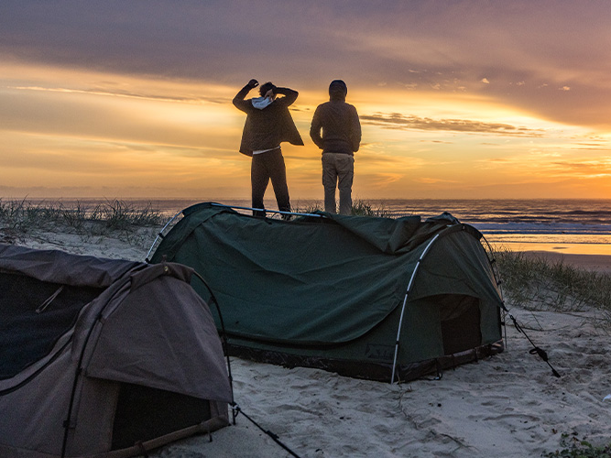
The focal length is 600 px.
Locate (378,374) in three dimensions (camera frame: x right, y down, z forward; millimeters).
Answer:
(607, 1201, 4927)

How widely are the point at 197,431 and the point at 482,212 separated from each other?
38960 mm

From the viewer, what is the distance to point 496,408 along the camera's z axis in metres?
4.39

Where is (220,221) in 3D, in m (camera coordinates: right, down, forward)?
(-0.95, -0.09, 6.69)

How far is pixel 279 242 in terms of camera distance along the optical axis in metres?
6.19

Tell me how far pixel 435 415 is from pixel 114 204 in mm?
8388

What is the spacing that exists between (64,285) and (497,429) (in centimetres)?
297

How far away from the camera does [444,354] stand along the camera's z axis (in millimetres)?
5289

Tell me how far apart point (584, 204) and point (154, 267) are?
54.7 m

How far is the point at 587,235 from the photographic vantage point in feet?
74.9

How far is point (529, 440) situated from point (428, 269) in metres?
1.73

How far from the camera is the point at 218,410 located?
12.7 feet

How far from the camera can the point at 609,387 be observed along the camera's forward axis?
4.82 metres

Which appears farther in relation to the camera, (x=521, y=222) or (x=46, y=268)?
(x=521, y=222)

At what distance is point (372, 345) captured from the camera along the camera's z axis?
5014mm

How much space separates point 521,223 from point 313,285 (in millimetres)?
25703

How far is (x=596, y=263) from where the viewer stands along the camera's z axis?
1403 cm

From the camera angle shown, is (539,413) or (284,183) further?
(284,183)

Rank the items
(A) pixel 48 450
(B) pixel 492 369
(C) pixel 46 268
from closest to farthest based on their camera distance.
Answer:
(A) pixel 48 450, (C) pixel 46 268, (B) pixel 492 369

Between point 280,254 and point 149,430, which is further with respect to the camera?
point 280,254

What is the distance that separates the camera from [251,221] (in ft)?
21.5

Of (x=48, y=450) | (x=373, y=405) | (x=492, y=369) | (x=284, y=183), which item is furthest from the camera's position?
(x=284, y=183)

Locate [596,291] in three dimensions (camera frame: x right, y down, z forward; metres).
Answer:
(4.50, 0.97, 9.11)
